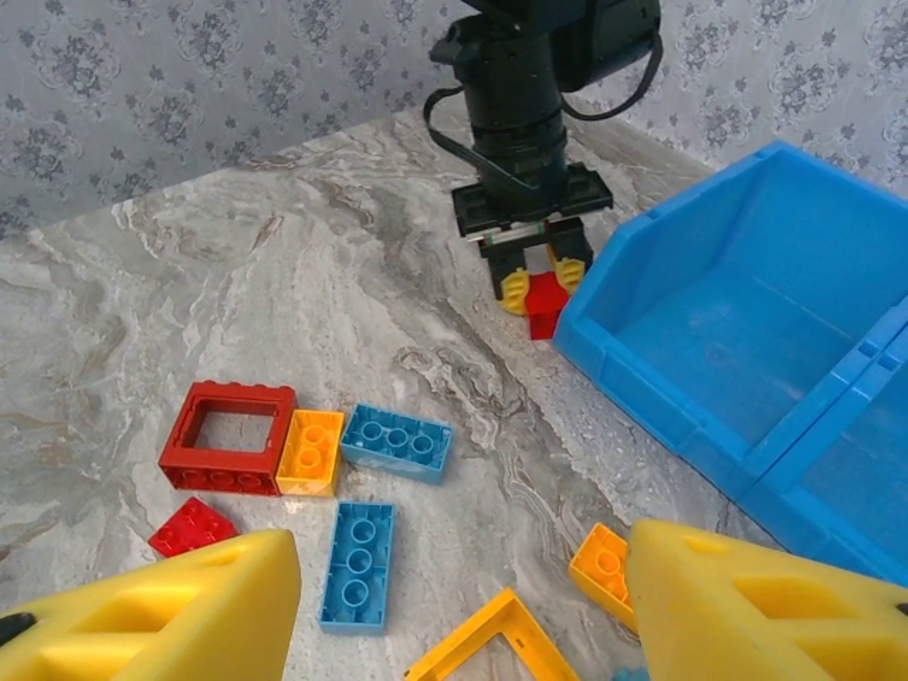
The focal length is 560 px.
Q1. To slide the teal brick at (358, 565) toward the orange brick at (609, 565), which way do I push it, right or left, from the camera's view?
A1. right

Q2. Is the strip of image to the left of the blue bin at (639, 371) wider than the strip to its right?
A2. yes

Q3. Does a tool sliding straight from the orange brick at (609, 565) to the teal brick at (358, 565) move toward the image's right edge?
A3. no

